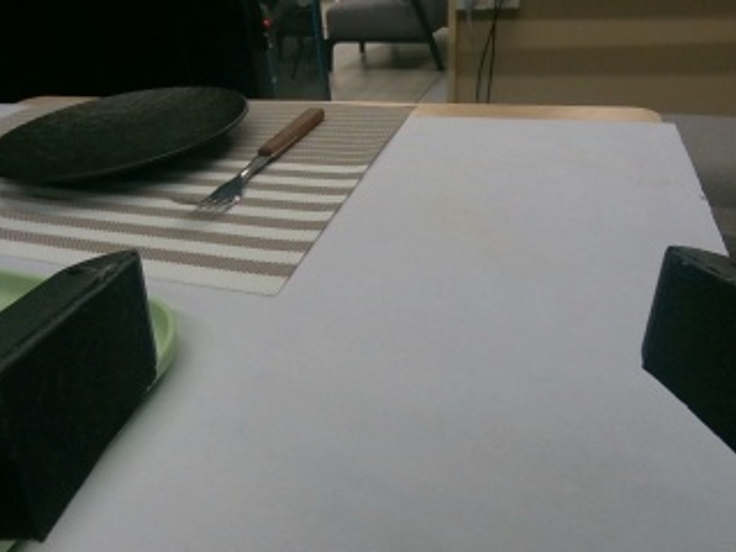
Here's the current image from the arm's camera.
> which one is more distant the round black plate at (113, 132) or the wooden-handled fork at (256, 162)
the round black plate
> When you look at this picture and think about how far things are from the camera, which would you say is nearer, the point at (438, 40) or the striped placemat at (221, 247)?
the striped placemat at (221, 247)
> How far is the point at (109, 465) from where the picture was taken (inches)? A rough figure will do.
~7 in
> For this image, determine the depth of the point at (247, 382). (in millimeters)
~198 mm
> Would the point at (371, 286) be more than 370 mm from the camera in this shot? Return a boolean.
false
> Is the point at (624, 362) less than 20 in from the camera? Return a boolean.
true
